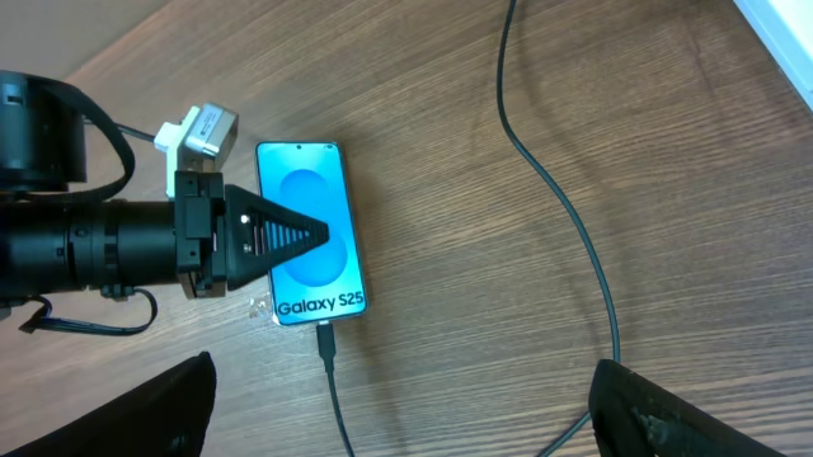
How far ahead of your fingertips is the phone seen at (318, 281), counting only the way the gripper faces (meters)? 0.189 meters
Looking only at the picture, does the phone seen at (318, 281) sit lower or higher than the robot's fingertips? higher
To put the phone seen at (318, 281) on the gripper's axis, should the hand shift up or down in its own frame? down
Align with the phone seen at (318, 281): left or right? left
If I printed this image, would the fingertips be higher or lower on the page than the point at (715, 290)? lower
